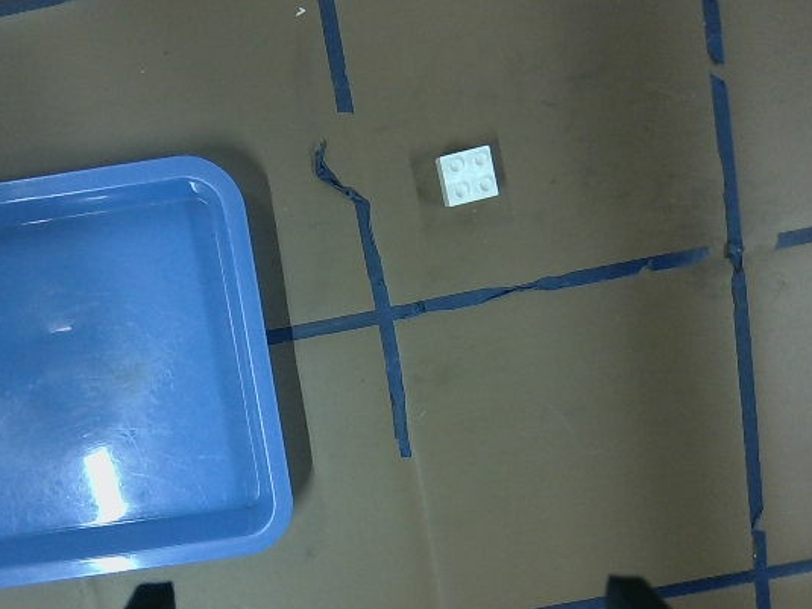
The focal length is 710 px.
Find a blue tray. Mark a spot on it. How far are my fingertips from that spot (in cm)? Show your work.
Where the fingertips would meet: pixel (385, 594), depth ≈ 16.0 cm
Blue tray: pixel (62, 407), depth ≈ 49.0 cm
Ahead = object depth - fingertip depth = 49.0 - 16.0 = 33.0 cm
Right of the fingertips ≈ -20.0 cm
Down from the fingertips ≈ -1.1 cm
Total distance = √(ahead² + right² + down²) = √(33.0² + (-20.0)² + (-1.1)²) = 38.6 cm
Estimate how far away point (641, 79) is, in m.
0.452
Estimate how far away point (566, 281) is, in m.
0.475
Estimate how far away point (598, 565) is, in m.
0.512
